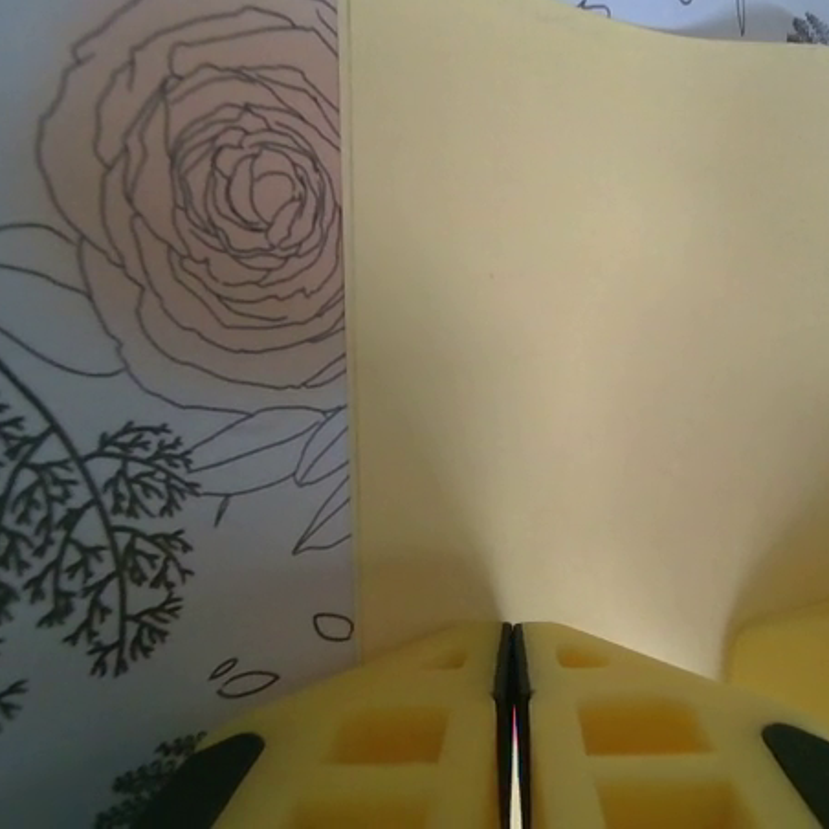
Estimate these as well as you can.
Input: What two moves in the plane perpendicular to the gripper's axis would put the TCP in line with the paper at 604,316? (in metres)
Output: Right 0.013 m; up 0.038 m
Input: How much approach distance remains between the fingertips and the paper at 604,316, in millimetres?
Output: 24 mm
